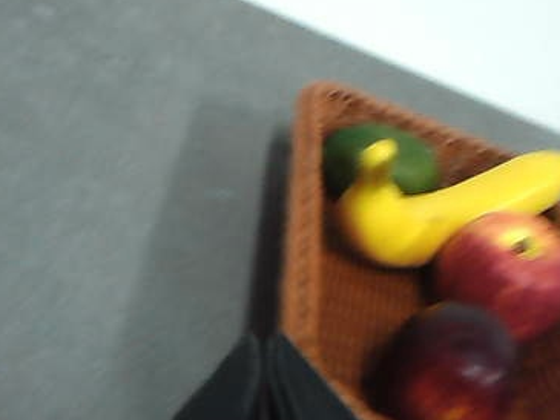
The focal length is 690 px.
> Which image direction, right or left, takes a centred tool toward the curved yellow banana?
right
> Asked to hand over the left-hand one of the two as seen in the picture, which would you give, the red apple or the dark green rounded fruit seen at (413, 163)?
the dark green rounded fruit
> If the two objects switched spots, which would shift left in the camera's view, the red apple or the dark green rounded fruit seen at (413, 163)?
the red apple
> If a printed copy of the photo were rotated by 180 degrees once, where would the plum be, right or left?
left
